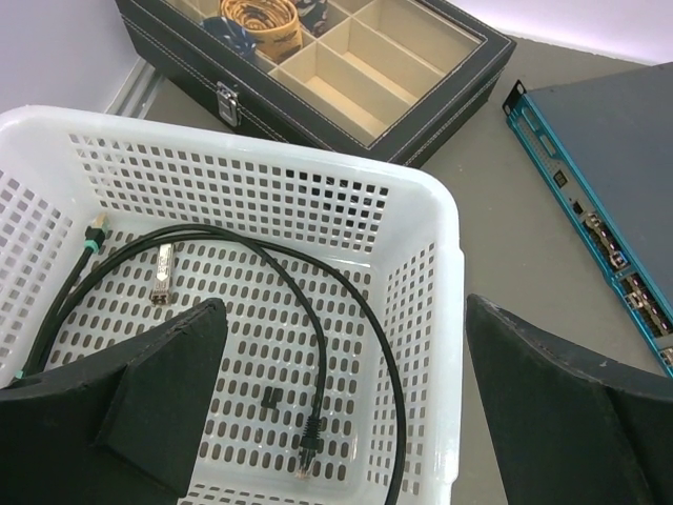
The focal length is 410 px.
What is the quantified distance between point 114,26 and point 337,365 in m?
0.451

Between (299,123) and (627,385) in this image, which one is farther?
(299,123)

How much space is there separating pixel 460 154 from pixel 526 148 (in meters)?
0.077

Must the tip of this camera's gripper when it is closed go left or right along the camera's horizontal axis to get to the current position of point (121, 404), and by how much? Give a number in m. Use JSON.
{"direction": "left", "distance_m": 0.045}

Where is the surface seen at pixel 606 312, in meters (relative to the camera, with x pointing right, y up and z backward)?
(0.249, -0.056, -0.382)

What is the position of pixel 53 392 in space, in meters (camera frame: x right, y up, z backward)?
(-0.047, -0.023, -0.066)

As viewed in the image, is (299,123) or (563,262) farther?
(563,262)

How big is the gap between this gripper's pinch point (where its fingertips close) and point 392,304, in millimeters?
190

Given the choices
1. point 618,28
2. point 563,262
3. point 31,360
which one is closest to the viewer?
point 31,360

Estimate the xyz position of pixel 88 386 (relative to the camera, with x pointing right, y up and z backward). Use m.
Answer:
(-0.045, -0.024, -0.072)

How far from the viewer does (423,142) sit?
0.375 m

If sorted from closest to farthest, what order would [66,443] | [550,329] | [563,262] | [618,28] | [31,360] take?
[66,443], [31,360], [550,329], [563,262], [618,28]

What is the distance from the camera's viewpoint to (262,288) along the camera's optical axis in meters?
0.360

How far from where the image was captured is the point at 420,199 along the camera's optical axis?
30.4cm

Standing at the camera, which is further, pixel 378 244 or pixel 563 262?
pixel 563 262

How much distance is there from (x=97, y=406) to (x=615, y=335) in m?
0.424

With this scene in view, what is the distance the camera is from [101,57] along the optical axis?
453 mm

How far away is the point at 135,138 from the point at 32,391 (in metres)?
0.280

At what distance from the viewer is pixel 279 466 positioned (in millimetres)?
304

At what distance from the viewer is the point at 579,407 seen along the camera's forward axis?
2.95 inches

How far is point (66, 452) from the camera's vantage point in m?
0.066

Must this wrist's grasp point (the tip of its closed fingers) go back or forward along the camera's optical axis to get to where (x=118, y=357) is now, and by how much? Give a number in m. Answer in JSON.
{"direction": "back", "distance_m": 0.059}

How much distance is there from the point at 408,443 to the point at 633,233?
0.946 ft

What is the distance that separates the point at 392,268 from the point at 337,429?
0.448 ft

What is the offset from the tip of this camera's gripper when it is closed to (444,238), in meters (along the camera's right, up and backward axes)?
(0.069, 0.029, -0.133)

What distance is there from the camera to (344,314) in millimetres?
355

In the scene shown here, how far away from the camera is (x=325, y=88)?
0.452 metres
